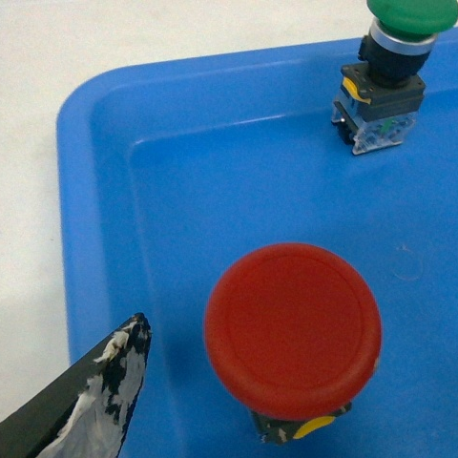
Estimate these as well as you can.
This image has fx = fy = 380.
How much should the end effector move right or left, up or down, and forward or back to get to the shallow blue tray at (74, 191)?
=> Left by 0.087 m, up by 0.012 m, forward by 0.062 m.
Are my fingertips within 0.06 m of the green button at (393, 80)?
=> Nope.
Work out how far the red button at (294, 330) is from the camera's viewpoint.
=> 0.080 m.
